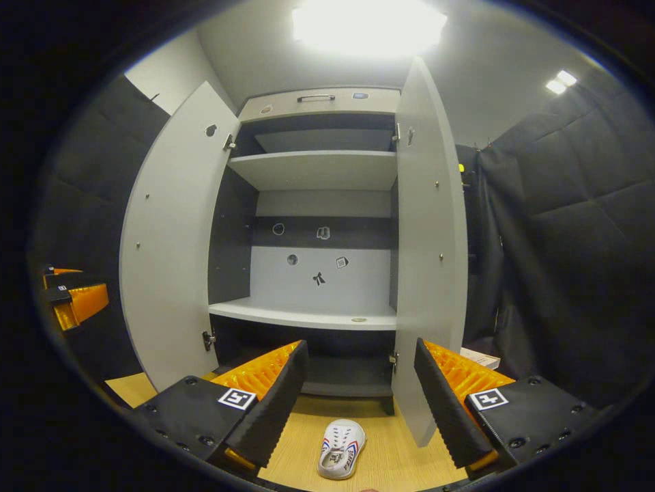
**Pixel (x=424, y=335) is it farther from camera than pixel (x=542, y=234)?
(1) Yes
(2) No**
(2) No

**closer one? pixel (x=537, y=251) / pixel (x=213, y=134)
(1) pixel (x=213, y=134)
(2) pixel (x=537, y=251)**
(1) pixel (x=213, y=134)

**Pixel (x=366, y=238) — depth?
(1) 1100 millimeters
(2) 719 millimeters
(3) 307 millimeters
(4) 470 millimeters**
(2) 719 millimeters

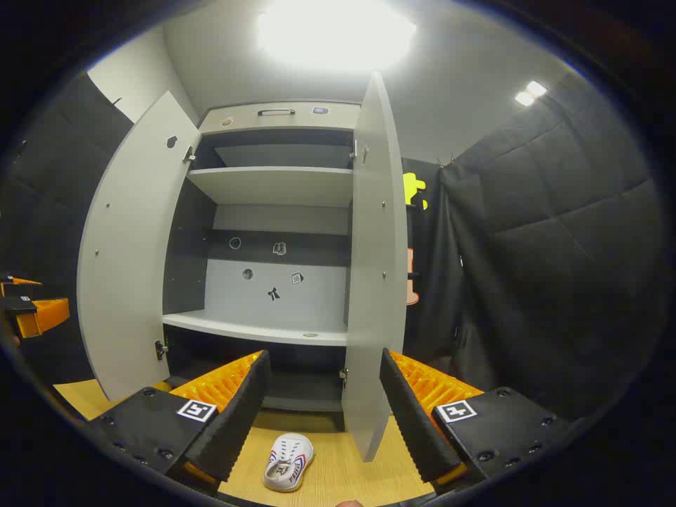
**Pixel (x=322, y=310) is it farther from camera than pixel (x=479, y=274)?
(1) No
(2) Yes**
(1) No

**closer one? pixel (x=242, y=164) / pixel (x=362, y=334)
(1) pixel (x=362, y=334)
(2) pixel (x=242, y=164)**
(1) pixel (x=362, y=334)

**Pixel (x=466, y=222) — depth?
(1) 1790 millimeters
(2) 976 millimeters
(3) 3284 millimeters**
(2) 976 millimeters

